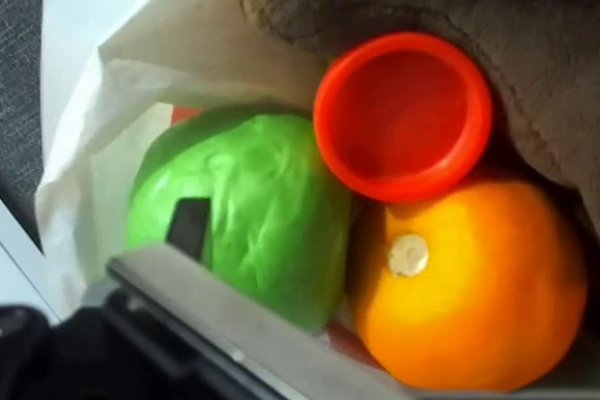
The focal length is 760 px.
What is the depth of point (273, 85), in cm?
23.8
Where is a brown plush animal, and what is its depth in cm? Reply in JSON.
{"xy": [593, 53], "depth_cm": 20.2}
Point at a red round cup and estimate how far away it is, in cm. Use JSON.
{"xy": [405, 116], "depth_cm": 22.2}
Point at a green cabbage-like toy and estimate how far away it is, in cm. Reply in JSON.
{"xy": [256, 192], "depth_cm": 22.2}
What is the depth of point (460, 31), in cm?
20.8
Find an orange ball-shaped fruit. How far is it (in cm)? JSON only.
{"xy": [474, 291], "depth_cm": 21.9}
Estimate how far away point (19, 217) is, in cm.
121.5
